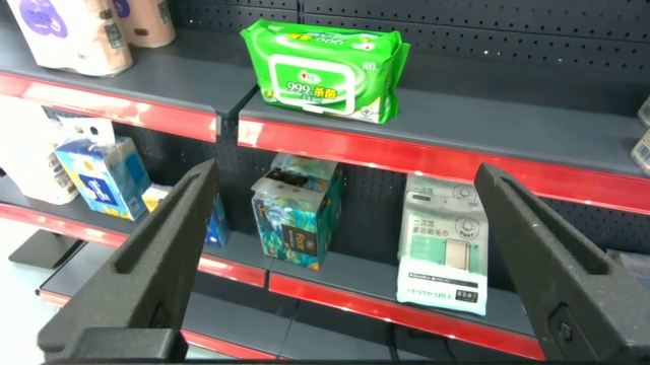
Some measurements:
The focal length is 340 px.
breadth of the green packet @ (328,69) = 10.4cm
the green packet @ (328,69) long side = 18.2cm
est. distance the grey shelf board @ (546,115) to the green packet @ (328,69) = 31.4cm
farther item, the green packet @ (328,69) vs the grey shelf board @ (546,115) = The grey shelf board
